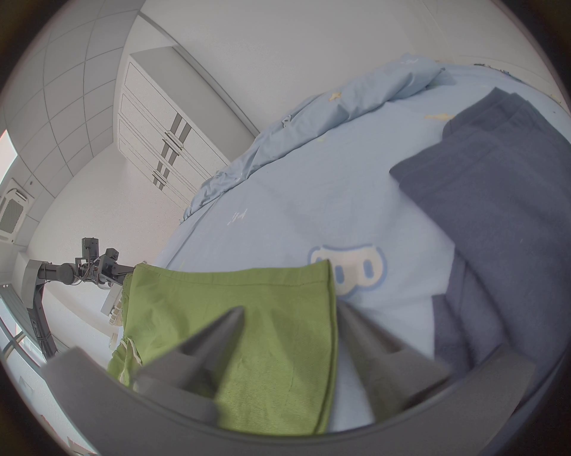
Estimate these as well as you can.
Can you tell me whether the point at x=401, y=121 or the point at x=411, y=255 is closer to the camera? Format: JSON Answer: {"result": "point at x=411, y=255"}
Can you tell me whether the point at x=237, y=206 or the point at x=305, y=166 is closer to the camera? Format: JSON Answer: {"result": "point at x=305, y=166"}
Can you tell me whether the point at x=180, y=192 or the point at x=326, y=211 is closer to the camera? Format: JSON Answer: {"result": "point at x=326, y=211"}
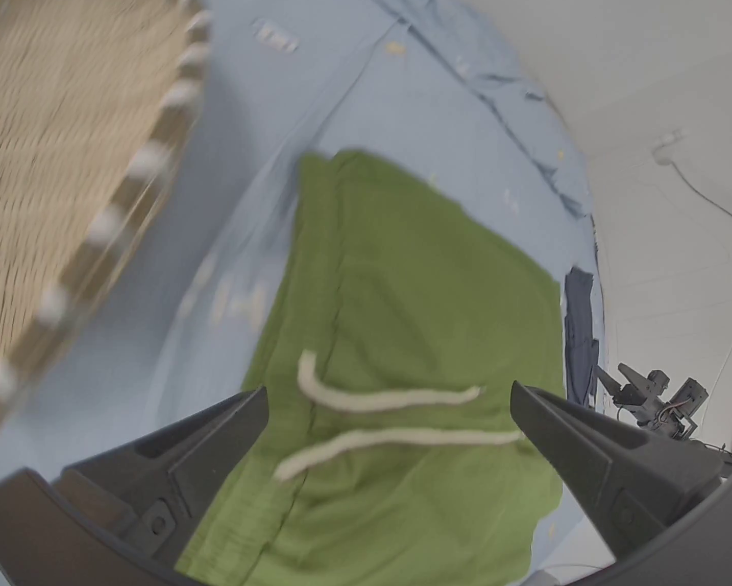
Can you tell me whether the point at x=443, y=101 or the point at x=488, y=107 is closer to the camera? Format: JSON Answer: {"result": "point at x=443, y=101"}
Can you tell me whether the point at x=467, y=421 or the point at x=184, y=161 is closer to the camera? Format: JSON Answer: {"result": "point at x=184, y=161"}
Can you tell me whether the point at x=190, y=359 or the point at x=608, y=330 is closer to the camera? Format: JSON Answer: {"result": "point at x=190, y=359"}
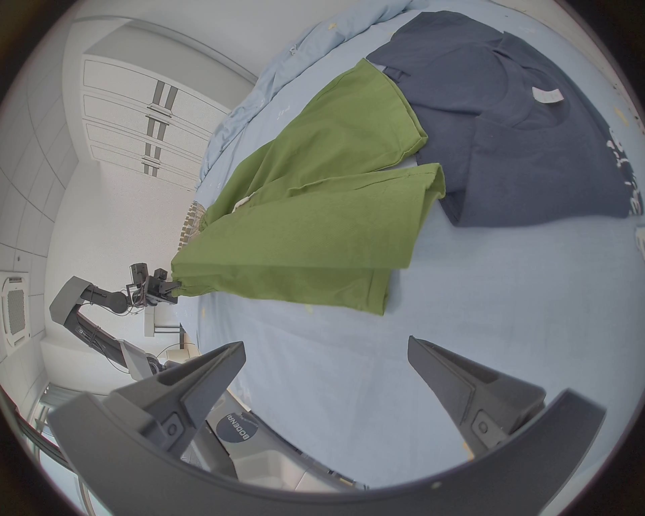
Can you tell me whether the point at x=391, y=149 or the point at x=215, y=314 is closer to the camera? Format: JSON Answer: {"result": "point at x=391, y=149"}
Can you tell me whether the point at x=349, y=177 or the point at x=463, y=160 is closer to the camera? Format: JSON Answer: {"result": "point at x=463, y=160"}
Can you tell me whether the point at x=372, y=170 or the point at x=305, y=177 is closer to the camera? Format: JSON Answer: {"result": "point at x=372, y=170"}
